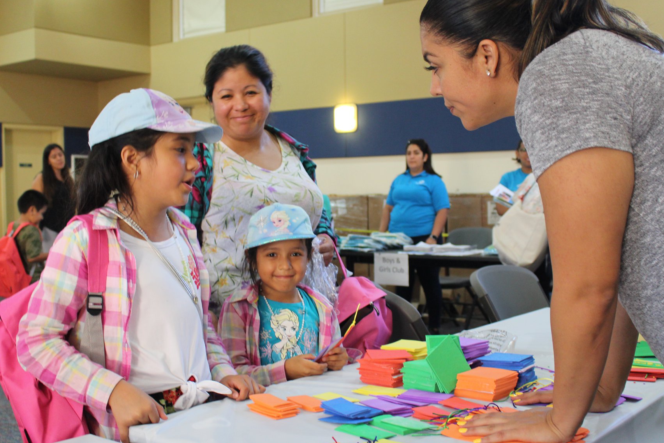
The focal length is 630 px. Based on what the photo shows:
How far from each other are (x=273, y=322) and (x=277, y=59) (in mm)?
7231

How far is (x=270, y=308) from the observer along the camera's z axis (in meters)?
2.09

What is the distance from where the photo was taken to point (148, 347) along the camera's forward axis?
151 centimetres

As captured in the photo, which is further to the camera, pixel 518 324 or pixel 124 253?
pixel 518 324

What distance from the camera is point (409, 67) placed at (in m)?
7.78

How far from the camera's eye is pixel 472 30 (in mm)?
1095

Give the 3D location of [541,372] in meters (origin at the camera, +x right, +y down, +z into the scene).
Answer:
(0.56, 0.41, 1.69)

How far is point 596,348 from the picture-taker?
3.13ft

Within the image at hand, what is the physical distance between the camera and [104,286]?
145 centimetres

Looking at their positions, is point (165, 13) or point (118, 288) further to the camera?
point (165, 13)

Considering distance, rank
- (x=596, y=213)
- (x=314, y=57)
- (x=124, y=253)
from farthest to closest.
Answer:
(x=314, y=57) > (x=124, y=253) > (x=596, y=213)

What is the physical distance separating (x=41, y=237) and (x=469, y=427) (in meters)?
5.60

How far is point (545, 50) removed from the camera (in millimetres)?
955

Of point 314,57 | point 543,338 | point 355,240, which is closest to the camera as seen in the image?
point 543,338

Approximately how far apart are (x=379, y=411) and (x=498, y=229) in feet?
10.9

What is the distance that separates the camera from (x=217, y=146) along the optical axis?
2328mm

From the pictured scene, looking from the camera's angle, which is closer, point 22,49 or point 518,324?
point 518,324

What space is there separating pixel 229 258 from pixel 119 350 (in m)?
0.76

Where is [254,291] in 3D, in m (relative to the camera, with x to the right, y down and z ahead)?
(-0.25, 0.23, 2.08)

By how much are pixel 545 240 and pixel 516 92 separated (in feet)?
11.2

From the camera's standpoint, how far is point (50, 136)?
35.3ft

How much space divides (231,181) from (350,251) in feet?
9.95

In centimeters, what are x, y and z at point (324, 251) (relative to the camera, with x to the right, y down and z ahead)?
(-3, 11, 242)
